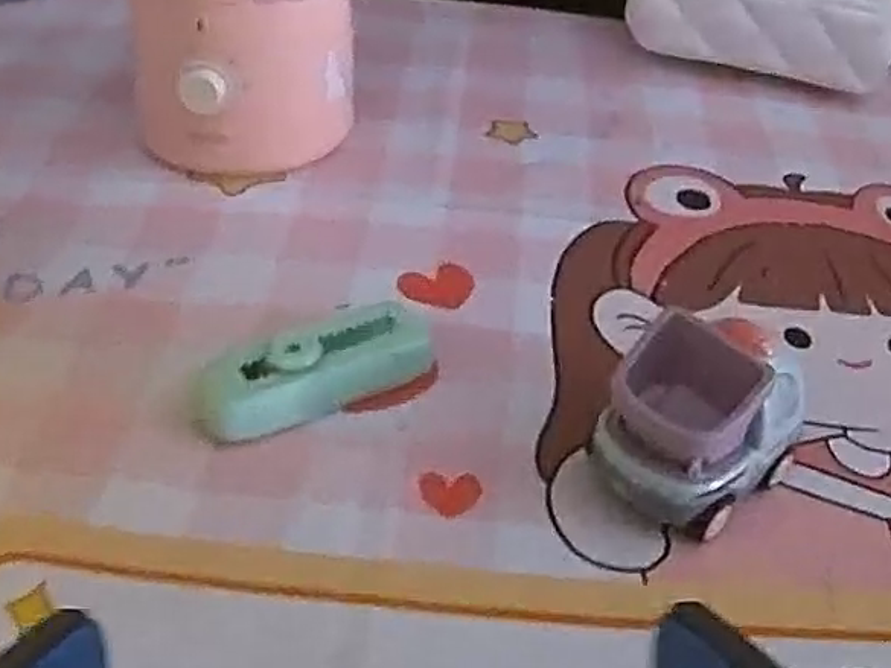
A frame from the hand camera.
Q1. Between the white quilted purse and the mint-green flat gadget, which has the larger pixel column number, counting from the image's left edge: the white quilted purse or the mint-green flat gadget?
A1. The white quilted purse

Q2. To get the mint-green flat gadget sliding away from the white quilted purse, which side of it do I hit, left or right, camera view?
A2. Right

Q3. Would a student be correct in claiming the camera is closer to the white quilted purse than to the mint-green flat gadget?
A3. No

Q4. Dragging both straight at the camera, does the mint-green flat gadget reach it before the white quilted purse?
A4. Yes

